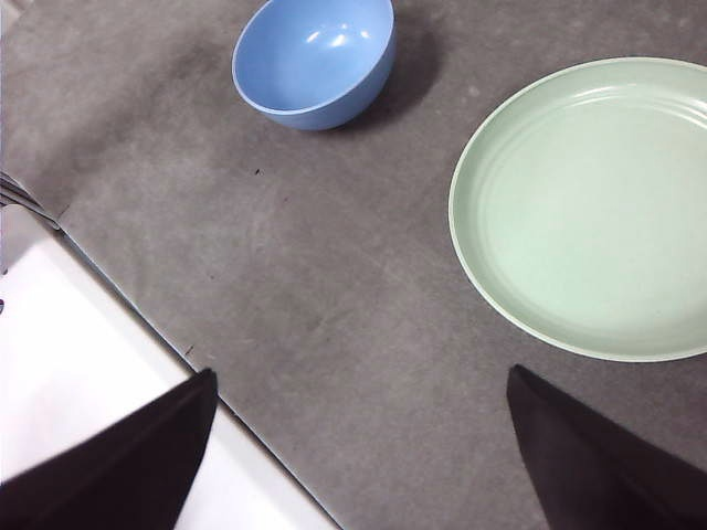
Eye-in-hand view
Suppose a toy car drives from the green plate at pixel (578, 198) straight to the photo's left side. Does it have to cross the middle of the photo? yes
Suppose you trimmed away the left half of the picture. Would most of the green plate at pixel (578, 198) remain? yes
